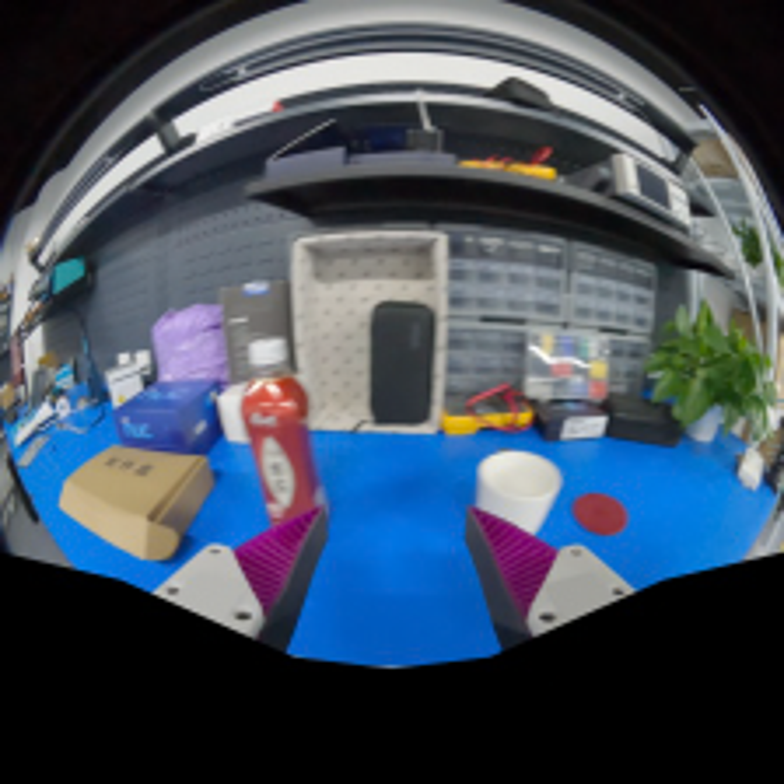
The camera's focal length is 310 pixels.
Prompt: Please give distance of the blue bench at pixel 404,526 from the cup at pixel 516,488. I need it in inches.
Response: They're about 5.4 in apart.

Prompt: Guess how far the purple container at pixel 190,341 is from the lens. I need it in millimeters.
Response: About 549 mm.

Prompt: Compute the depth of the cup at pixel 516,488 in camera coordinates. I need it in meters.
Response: It's 0.317 m away.

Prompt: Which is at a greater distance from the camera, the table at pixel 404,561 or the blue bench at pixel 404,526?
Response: The blue bench is further.

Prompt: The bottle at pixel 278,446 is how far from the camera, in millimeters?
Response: It's about 248 mm away.

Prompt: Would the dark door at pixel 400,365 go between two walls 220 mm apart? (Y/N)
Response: Y

